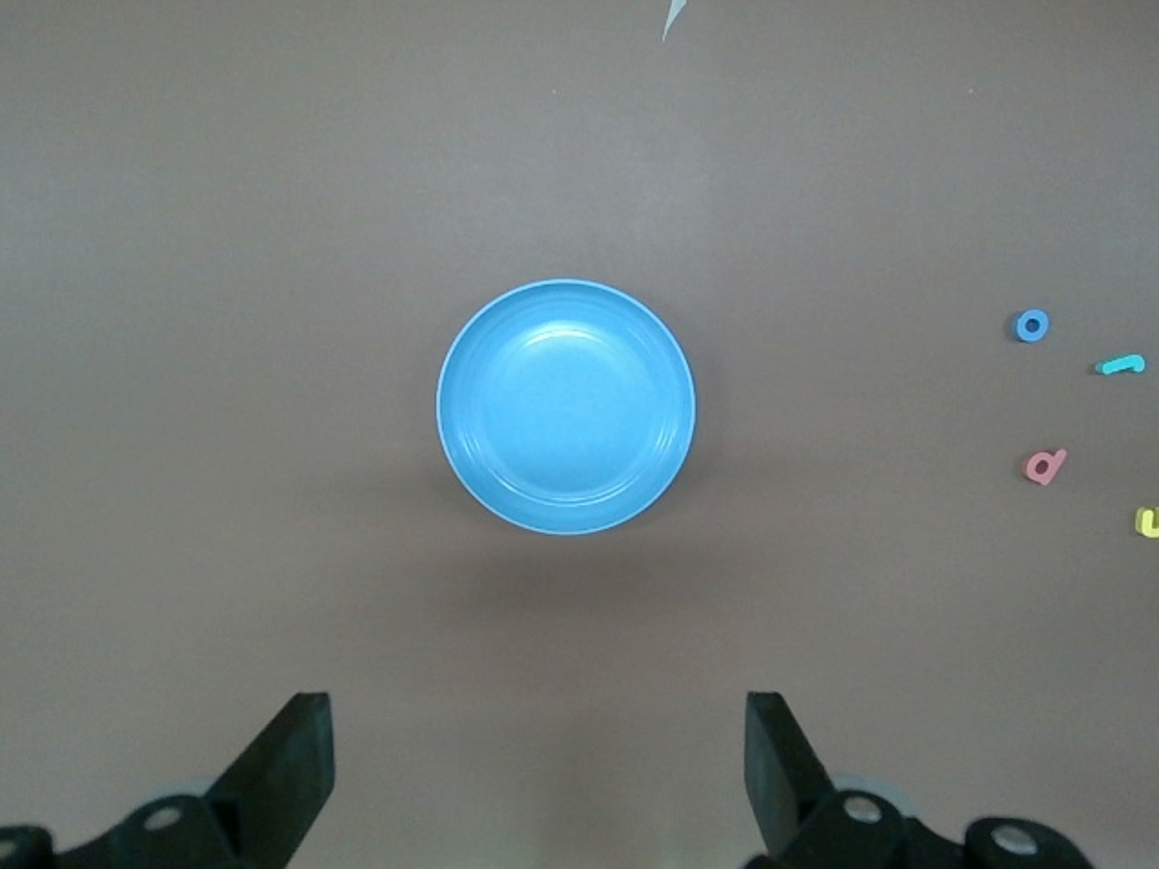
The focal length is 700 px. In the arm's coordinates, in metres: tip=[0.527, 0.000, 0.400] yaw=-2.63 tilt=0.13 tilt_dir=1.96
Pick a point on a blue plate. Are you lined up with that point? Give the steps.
Blue plate: at (565, 406)
Going straight down, the gripper lands at: (579, 414)
Offset right in the picture ≈ -0.010 m
Offset up in the picture ≈ 0.007 m
Picture right, in the arm's axes = (cos(yaw), sin(yaw)) = (cos(-2.63), sin(-2.63)) = (-0.872, -0.490)
Picture up, in the arm's axes = (-sin(yaw), cos(yaw)) = (0.490, -0.872)
Move = offset right * picture right + offset up * picture up = -0.010 * (-0.872, -0.490) + 0.007 * (0.490, -0.872) = (0.012, -0.001) m
Target = tip + move = (0.527, 0.000) + (0.012, -0.001) = (0.539, -0.001) m
Length of the move = sqrt(0.012^2 + (-0.001)^2) = 0.012 m
Lined up (within 0.02 m)? 0.012 < 0.02, so yes
